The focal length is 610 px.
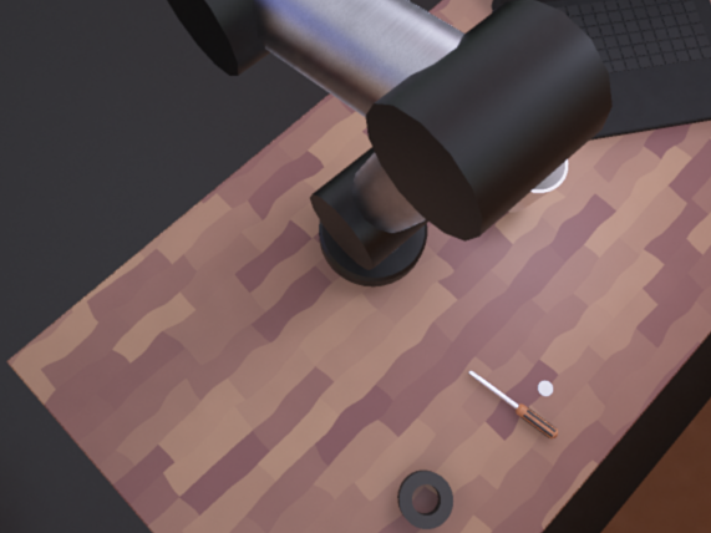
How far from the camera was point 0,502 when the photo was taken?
4.298ft

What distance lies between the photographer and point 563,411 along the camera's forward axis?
713mm

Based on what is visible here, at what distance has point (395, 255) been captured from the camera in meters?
0.72

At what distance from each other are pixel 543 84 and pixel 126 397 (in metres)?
0.57

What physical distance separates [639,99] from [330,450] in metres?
0.61

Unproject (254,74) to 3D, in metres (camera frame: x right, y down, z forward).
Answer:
(-0.264, -0.504, 1.593)

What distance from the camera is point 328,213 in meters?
0.62

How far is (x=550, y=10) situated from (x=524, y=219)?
45.5cm

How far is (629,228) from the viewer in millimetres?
775

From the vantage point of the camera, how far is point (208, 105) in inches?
61.60

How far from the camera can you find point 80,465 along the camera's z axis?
133.5cm

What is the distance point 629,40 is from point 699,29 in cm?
10.6

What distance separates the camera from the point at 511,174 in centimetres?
32.9

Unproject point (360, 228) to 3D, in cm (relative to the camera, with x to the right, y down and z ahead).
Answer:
(0.5, -3.7, 58.3)

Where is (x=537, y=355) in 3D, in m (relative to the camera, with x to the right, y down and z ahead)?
(0.220, 0.107, 0.728)

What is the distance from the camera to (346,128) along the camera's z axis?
2.602ft
